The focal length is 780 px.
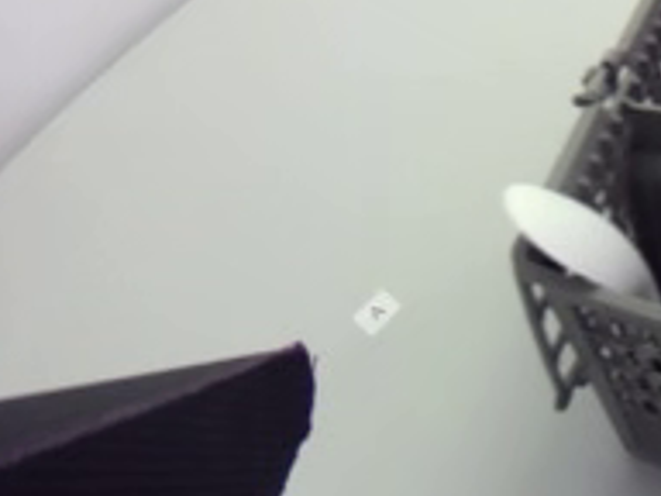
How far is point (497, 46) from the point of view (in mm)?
394

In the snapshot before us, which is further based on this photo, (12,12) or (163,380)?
(12,12)

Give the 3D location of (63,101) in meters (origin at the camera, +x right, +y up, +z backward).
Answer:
(-0.221, 0.111, -0.602)

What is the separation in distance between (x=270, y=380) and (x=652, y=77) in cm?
15.1

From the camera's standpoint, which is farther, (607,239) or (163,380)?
(607,239)

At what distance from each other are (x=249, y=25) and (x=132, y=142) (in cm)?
11.4

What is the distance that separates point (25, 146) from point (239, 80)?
0.210 meters

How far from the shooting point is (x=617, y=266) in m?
0.155

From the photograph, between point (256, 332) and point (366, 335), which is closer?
point (366, 335)

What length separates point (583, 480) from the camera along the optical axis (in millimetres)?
242

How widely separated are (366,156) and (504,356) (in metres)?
0.143

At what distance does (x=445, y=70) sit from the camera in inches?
15.80

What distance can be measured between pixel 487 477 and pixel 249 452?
0.187 m

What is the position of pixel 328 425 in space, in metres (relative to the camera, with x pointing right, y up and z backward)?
(-0.003, -0.069, -0.304)

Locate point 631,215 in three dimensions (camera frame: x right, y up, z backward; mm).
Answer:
(82, 9, -202)

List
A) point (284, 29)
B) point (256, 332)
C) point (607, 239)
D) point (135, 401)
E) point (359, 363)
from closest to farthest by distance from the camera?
point (135, 401)
point (607, 239)
point (359, 363)
point (256, 332)
point (284, 29)

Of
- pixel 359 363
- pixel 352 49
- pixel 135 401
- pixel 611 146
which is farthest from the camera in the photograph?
pixel 352 49

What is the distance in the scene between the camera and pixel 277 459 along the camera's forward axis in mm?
101

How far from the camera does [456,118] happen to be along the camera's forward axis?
1.230 ft

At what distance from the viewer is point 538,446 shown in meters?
0.258

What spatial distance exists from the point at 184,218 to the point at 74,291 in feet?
0.267

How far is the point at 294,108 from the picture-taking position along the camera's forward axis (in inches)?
17.38

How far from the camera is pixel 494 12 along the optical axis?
16.30 inches
